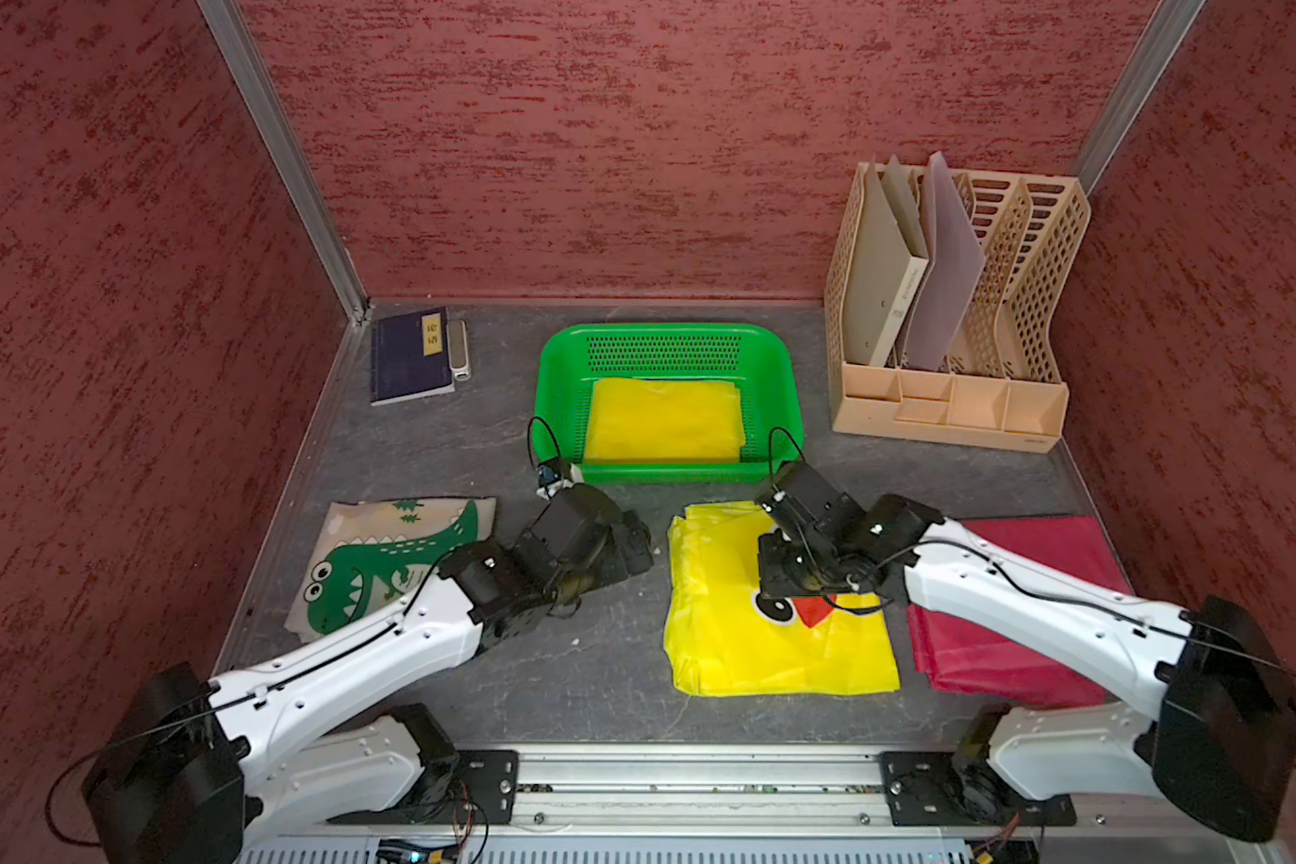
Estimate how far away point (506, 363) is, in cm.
114.9
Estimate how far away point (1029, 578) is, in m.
0.504
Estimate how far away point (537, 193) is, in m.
1.089
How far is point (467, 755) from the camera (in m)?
0.769
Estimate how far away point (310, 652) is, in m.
0.475
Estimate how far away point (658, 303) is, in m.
1.246
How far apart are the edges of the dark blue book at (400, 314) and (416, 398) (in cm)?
17.8
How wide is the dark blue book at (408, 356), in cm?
13.1
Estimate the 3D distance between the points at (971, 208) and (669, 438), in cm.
55.8
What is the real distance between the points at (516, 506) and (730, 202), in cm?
58.0
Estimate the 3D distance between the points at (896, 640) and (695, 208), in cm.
69.5
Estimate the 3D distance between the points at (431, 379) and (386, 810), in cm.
63.4
